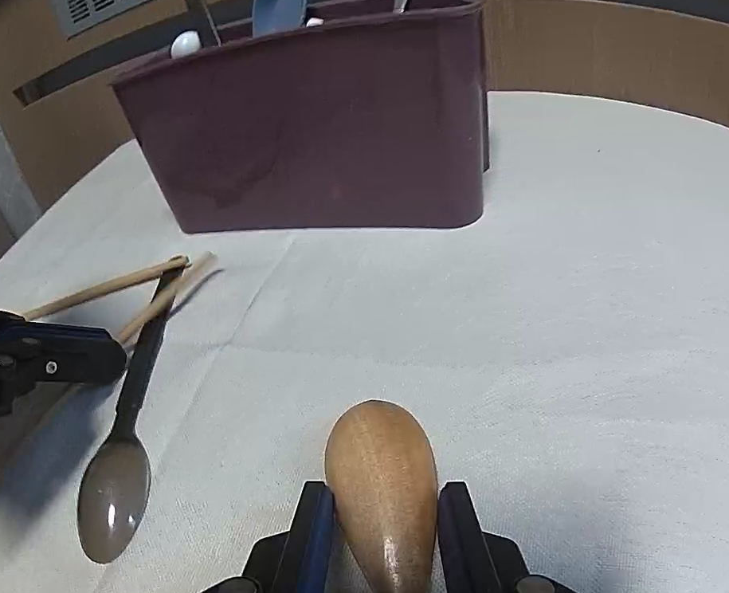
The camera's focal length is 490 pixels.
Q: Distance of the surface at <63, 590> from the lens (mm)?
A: 120 mm
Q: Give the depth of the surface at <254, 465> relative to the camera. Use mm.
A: 149 mm
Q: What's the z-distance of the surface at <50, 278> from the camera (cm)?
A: 28.3 cm
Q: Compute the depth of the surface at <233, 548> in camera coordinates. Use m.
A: 0.127 m
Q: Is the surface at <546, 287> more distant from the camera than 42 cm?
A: no
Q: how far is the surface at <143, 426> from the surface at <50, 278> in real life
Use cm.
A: 18.2 cm
